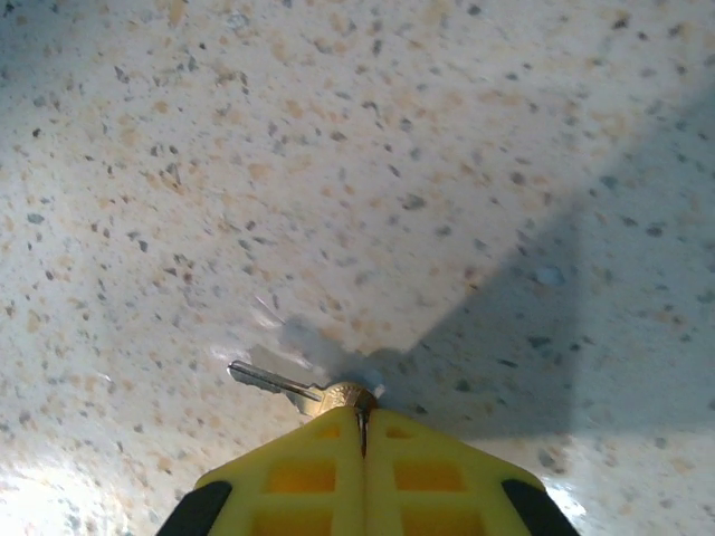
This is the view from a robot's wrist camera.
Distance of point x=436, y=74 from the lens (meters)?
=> ~0.085m
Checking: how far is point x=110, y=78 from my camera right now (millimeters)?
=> ~97mm
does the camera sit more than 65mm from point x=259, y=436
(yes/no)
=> yes
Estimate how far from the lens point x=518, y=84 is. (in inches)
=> ~3.2in
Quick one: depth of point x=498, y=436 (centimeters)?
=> ~9.2cm
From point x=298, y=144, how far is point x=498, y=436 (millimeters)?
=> ~75mm
